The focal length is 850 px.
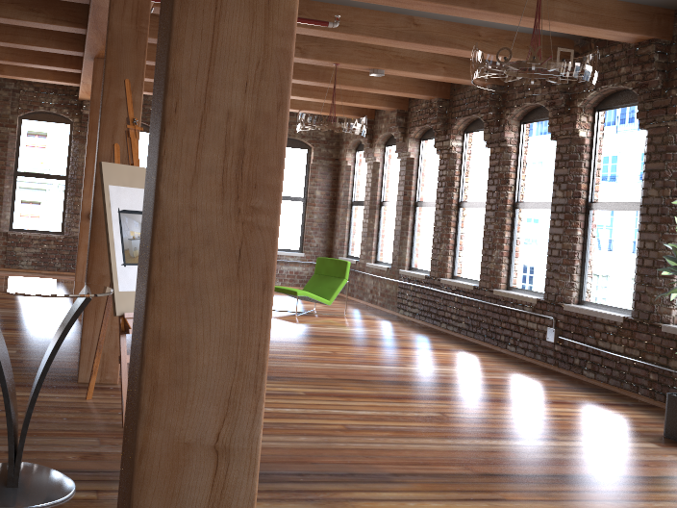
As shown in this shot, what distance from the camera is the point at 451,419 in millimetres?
6111

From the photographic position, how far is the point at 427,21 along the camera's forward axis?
8.33m

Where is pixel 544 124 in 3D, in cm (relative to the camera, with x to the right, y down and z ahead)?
(233, -147, 977)

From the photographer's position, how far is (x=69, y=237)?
14815 mm

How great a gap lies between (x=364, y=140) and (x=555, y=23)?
7.53 meters

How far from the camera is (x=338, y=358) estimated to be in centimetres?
836

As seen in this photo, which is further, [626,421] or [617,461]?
[626,421]

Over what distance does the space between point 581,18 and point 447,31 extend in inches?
61.5

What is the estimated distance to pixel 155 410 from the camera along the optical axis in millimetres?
1897

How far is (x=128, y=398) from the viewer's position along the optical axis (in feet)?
6.88

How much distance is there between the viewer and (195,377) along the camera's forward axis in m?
1.92

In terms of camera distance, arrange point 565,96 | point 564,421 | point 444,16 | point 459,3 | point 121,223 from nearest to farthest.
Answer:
point 121,223 < point 564,421 < point 459,3 < point 444,16 < point 565,96

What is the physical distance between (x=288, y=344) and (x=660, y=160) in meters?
4.00

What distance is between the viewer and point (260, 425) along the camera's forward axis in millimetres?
1974

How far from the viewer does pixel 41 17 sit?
858cm

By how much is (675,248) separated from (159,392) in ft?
16.2

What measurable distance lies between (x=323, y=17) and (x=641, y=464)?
4.81 m

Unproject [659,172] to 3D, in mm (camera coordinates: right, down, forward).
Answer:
(2792, -715, 7605)

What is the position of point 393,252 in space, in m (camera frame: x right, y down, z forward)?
(0.85, -0.03, 13.33)

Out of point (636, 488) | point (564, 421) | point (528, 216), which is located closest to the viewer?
point (636, 488)

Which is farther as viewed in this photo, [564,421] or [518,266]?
[518,266]

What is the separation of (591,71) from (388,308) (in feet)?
27.3

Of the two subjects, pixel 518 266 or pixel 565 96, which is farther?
pixel 518 266
